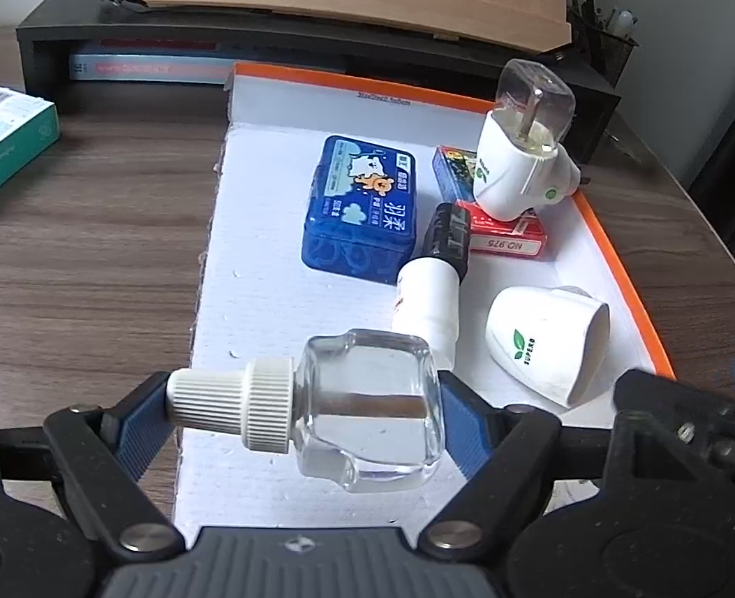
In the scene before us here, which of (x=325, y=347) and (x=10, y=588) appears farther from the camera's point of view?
(x=325, y=347)

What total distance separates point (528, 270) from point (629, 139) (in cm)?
33.2

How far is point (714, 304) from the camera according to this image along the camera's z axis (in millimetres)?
369

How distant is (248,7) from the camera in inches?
12.67

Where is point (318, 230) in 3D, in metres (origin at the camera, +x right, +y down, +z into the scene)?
(-0.025, -0.035, 0.266)

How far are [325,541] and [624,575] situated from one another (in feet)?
0.128

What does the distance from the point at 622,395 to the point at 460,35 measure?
320mm

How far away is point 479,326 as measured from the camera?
0.287m

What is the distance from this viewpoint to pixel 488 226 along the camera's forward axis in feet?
1.039

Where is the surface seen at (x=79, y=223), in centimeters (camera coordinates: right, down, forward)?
(-16.8, -4.3, 26.9)

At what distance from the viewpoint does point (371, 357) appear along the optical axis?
14.1 cm

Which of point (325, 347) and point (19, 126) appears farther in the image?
point (19, 126)

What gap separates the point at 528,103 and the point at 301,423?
21.6 centimetres

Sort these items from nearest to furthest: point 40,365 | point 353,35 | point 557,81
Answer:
point 40,365 → point 557,81 → point 353,35

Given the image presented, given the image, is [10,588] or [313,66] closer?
[10,588]

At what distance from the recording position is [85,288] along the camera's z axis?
0.243 metres

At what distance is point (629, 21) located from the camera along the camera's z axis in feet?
1.568

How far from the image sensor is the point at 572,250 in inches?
12.72

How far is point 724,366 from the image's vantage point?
1.058ft

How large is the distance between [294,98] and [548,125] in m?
0.183

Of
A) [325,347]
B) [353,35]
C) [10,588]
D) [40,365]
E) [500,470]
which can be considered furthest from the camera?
[353,35]

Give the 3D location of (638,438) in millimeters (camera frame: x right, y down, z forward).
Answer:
(54, 28, 90)

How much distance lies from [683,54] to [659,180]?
31.5cm
